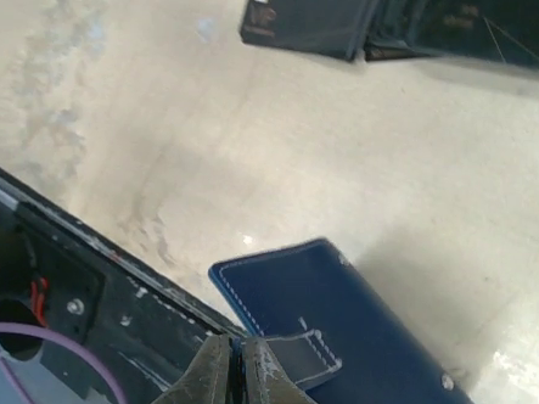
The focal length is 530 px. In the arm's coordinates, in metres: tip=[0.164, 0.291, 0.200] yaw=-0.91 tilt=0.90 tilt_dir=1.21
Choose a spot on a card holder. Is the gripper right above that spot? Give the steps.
Card holder: pixel (296, 290)
Spot straight below the gripper: (423, 283)
Error right in the picture: about -0.032 m
Error up in the picture: about 0.005 m
Picture right, in the arm's axes = (cos(yaw), sin(yaw)) = (cos(-0.91), sin(-0.91)) = (0.614, -0.790)
Picture up, in the arm's axes = (-sin(yaw), cos(yaw)) = (0.790, 0.614)
Move = error right * picture right + error up * picture up = -0.032 * (0.614, -0.790) + 0.005 * (0.790, 0.614) = (-0.016, 0.028) m
New position = tip + move = (0.164, 0.291) + (-0.016, 0.028) = (0.148, 0.319) m
Length of the move = sqrt((-0.016)^2 + 0.028^2) = 0.032 m
Lined up (within 0.02 m)? 0.032 >= 0.02, so no
